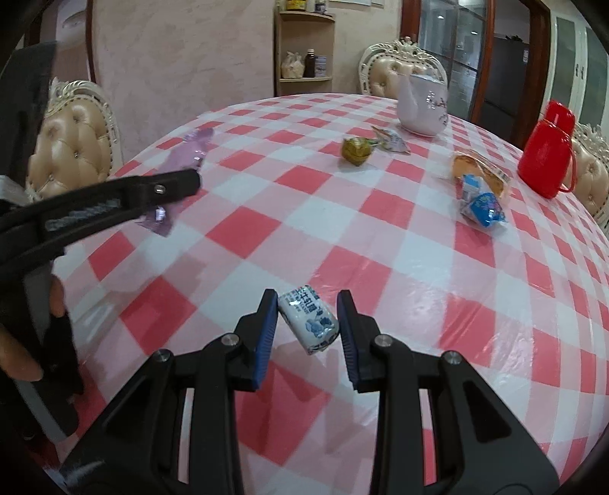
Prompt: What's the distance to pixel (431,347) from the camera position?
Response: The camera is 14.2 cm from pixel (431,347).

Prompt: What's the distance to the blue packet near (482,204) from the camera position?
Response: The camera is 22.3 cm from the blue packet near (482,204).

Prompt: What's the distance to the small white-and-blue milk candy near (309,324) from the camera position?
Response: The camera is 11.2 cm from the small white-and-blue milk candy near (309,324).

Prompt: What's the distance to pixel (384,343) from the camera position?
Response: The camera is 7.7 cm from pixel (384,343).

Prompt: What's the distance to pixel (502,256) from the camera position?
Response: The camera is 20.6 cm from pixel (502,256).

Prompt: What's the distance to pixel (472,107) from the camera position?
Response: The camera is 136.7 cm from pixel (472,107).

